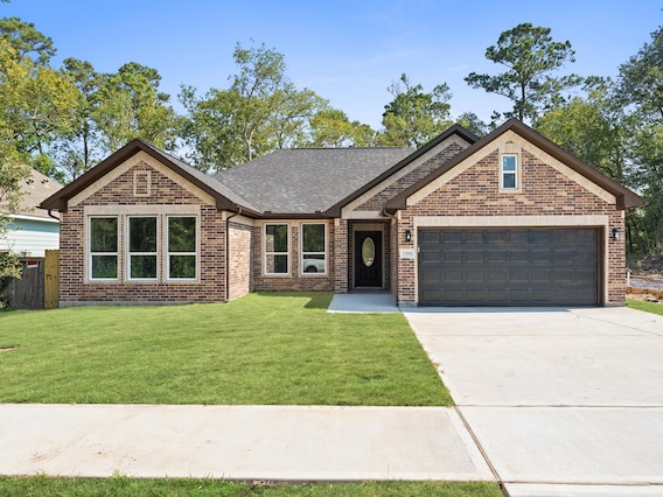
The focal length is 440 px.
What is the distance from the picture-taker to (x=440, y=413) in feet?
14.9

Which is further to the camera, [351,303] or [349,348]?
[351,303]

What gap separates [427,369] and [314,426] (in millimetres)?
2370

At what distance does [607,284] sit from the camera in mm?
12023

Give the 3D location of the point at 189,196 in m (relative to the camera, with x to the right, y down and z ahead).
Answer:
(-4.34, -1.59, 13.70)

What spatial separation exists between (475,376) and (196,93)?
114ft

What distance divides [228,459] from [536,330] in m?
7.33

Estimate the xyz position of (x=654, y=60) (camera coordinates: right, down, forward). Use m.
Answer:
(23.48, -13.71, 31.20)

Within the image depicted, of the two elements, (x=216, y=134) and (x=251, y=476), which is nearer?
(x=251, y=476)

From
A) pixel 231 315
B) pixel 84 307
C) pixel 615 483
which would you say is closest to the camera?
pixel 615 483

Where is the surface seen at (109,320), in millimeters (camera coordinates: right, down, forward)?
(-5361, 1734, 10858)

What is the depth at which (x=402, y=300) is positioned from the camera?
40.9 ft

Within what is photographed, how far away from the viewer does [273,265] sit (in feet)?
55.9

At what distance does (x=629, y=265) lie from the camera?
30688mm

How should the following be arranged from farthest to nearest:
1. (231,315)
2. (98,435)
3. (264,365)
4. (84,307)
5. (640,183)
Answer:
(640,183) → (84,307) → (231,315) → (264,365) → (98,435)

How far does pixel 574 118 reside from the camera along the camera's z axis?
32.7m

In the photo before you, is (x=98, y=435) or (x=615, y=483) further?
(x=98, y=435)

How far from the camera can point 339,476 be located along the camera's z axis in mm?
3328

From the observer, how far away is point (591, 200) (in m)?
12.0

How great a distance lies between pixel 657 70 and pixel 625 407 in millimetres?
35142

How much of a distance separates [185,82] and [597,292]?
32.6m

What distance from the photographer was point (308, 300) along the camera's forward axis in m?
14.1

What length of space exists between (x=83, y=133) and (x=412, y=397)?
1635 inches
